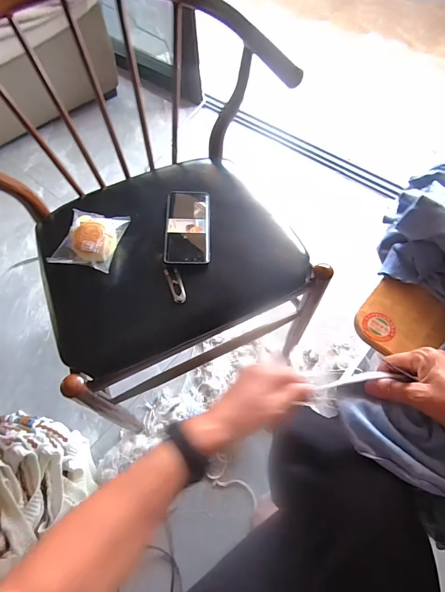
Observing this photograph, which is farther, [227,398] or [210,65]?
[210,65]

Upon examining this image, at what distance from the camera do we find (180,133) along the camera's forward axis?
1369 millimetres

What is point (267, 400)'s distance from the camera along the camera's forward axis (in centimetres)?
35.2

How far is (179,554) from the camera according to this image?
2.299 feet

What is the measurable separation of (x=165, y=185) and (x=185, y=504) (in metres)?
0.68

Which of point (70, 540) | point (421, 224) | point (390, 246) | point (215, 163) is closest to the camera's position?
point (70, 540)

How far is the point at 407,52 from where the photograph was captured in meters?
1.52

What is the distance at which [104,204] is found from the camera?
67.4 cm

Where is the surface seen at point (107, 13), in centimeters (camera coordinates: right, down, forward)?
(-53.8, -131.9, 156.8)

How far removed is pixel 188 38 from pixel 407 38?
1.05 metres

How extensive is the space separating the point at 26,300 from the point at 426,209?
40.69 inches

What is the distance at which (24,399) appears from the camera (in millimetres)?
877

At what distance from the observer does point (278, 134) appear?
3.813 feet

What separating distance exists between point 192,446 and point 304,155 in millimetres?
1062

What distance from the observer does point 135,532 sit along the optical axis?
0.29 m

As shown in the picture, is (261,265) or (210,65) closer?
(261,265)

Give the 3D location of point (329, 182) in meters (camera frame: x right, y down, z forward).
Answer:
(0.350, -0.374, 1.106)

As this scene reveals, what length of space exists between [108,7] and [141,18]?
0.16 meters

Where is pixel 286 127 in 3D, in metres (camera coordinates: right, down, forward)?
(0.317, -0.834, 1.658)

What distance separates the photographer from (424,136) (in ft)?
4.46

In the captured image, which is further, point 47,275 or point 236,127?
point 236,127

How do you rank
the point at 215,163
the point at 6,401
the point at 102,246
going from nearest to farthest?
the point at 102,246
the point at 215,163
the point at 6,401

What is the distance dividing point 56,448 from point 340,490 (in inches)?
24.60
